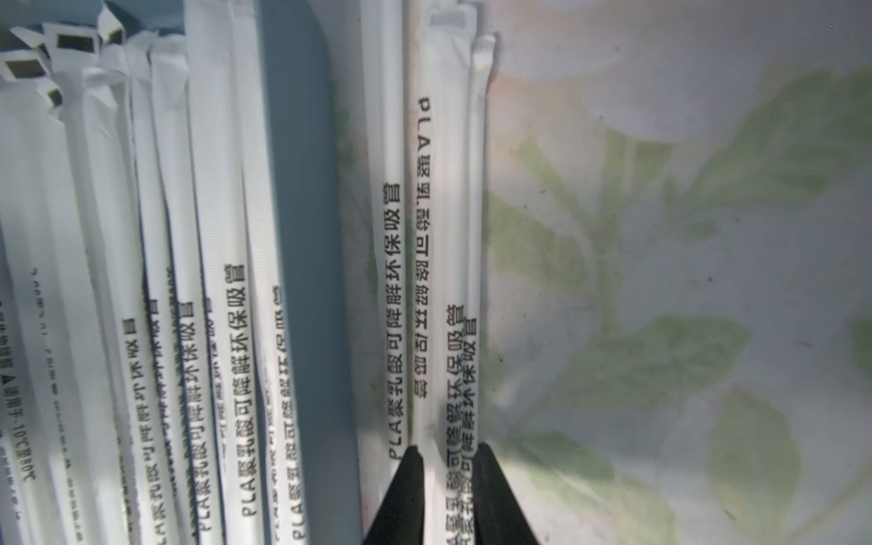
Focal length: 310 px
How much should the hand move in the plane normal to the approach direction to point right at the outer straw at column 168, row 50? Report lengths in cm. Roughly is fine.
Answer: left by 9 and up by 11
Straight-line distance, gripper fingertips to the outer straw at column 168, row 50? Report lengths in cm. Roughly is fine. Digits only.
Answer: 15
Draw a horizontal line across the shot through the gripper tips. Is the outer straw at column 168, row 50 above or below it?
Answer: above
